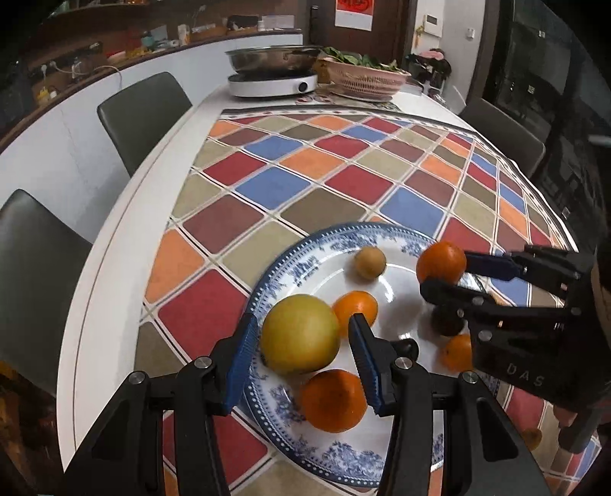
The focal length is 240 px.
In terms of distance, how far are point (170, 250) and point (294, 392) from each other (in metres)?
0.177

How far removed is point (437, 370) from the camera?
145mm

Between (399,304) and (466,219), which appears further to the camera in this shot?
(466,219)

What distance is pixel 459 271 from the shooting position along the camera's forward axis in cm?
13.6

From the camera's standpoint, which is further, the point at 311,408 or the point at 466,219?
the point at 466,219

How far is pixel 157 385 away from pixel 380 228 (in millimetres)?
209

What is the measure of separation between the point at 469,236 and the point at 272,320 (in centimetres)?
25.0

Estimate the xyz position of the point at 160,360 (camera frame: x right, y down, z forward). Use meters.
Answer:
(-0.113, 0.080, 0.148)

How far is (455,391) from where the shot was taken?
62 mm

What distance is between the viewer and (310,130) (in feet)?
1.216

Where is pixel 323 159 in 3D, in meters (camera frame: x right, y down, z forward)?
(0.029, -0.141, 0.310)

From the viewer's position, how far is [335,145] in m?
0.337

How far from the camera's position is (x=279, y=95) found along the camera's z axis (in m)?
0.472

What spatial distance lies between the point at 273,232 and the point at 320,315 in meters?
0.121

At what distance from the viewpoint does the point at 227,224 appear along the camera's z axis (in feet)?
0.760

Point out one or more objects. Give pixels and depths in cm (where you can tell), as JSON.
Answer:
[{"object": "small fruit", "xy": [532, 439]}, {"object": "yellow-green pomelo-like fruit", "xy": [301, 334], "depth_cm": 11.9}, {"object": "steel pan", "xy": [273, 61], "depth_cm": 41.0}, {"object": "tan round fruit", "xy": [369, 262], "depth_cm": 17.9}, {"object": "blue-and-white plate", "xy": [290, 267], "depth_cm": 18.8}]

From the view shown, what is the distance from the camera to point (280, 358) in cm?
12.0
